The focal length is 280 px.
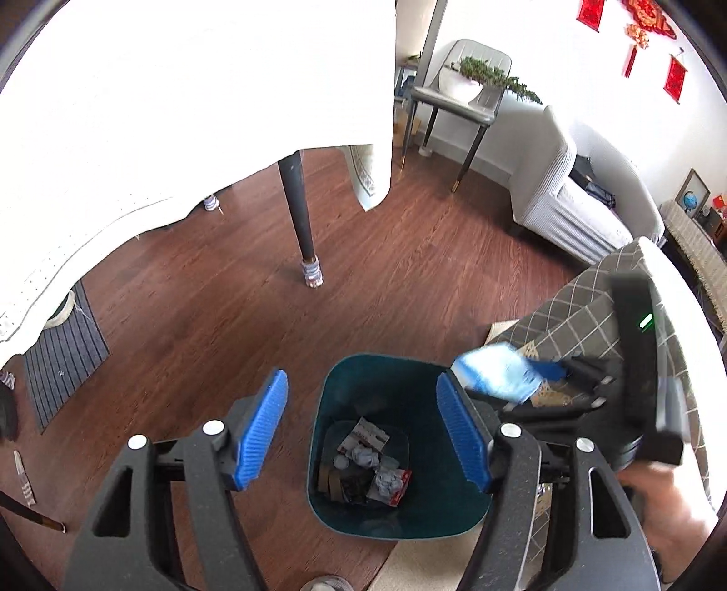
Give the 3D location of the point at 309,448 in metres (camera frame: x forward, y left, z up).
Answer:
(0.506, 0.106, -0.298)

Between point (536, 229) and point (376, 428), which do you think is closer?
point (376, 428)

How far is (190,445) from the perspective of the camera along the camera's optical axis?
2.56 inches

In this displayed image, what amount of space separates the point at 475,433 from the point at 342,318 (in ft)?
2.107

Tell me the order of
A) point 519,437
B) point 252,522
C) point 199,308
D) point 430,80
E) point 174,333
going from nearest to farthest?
point 519,437, point 252,522, point 174,333, point 199,308, point 430,80

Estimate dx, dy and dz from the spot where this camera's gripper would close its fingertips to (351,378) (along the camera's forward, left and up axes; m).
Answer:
(0.252, 0.014, -0.074)

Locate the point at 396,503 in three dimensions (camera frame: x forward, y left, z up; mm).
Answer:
(415, -65, -375)

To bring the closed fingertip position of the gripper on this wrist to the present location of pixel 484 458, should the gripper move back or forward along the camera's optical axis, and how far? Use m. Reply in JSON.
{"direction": "back", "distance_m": 0.064}

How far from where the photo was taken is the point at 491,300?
0.849 metres

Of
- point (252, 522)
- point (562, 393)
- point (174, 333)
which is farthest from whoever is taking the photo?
point (174, 333)

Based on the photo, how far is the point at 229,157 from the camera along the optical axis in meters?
0.228

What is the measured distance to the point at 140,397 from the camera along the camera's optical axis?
47.3 cm

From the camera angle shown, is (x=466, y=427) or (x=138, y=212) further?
(x=138, y=212)

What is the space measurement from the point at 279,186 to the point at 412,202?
1.837 ft

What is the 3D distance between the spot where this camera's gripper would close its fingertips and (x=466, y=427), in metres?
0.061

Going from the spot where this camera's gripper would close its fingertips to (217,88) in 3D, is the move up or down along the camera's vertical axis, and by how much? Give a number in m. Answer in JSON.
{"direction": "up", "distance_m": 0.219}

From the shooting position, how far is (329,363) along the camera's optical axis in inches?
24.84

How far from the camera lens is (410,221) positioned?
102.6 centimetres

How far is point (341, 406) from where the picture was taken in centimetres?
48.3

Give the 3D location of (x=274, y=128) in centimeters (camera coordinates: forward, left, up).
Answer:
(26.2, 9.9, 19.5)

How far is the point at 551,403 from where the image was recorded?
29.4 centimetres

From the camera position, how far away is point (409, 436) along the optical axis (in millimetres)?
541

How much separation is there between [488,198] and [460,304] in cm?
83.3

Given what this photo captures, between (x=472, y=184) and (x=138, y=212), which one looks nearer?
(x=138, y=212)

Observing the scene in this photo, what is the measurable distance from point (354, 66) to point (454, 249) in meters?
0.793

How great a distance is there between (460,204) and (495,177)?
56.3 cm

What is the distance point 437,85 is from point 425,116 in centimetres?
36.9
